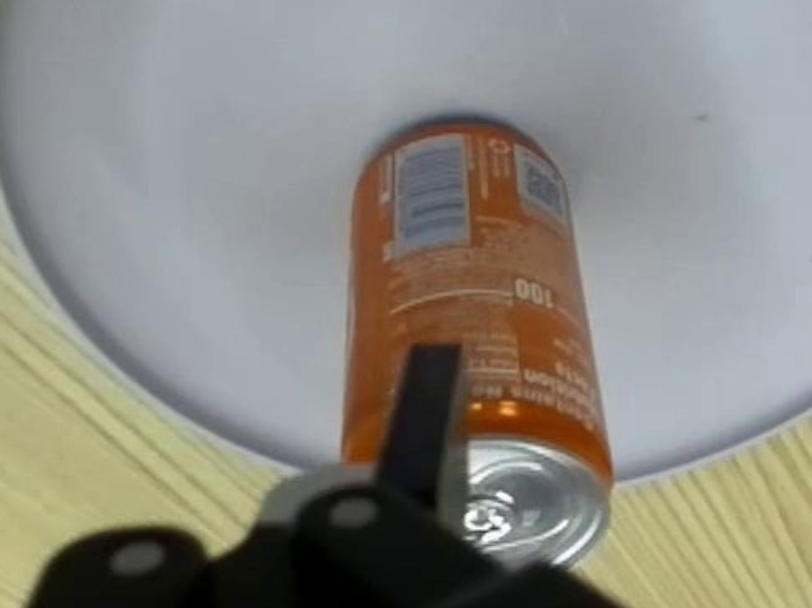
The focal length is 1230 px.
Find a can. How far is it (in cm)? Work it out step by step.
Location: (461, 273)
Edges: (348, 334), (590, 344)
Apparent size = √((590 - 348)² + (344 - 334)²) = 242 px
Physical size ≈ 5.3 cm
Depth = focal length · physical size / apparent size = 1230 · 5.3 / 242 = 26.9 cm
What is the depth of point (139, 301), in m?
0.33
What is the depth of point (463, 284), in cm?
26.0
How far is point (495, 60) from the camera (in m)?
0.30
